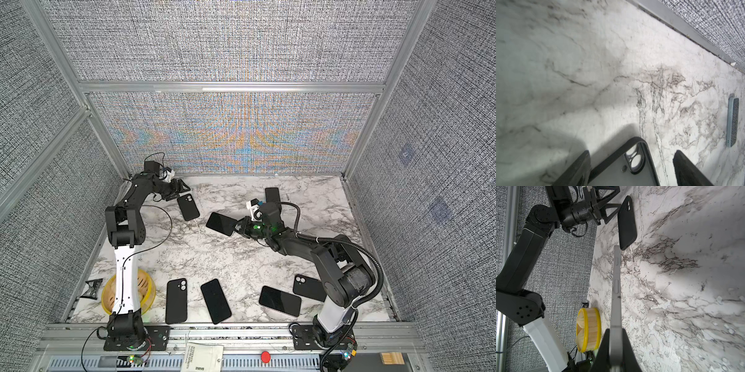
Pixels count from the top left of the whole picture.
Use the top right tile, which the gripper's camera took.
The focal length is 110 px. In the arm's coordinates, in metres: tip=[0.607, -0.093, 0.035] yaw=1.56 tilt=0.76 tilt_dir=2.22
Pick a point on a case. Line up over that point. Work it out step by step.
Case: at (622, 179)
Where the gripper would land: (616, 147)
Gap right in the picture: about 0.006 m
Gap up in the picture: about -0.033 m
Picture right, in the arm's axes = (cos(yaw), sin(yaw)) = (cos(1.56), sin(1.56)) = (0.011, 1.000)
Picture up, in the arm's axes = (-sin(yaw), cos(yaw)) = (-1.000, 0.011)
Move = gap right * picture right + gap up * picture up = 0.006 * (0.011, 1.000) + (-0.033) * (-1.000, 0.011) = (0.033, 0.006) m
Goal = tip + move = (0.607, -0.093) + (0.033, 0.006) = (0.640, -0.087) m
Length of the move = sqrt(0.033^2 + 0.006^2) = 0.034 m
Already lined up (within 0.02 m)? 0.034 >= 0.02, so no
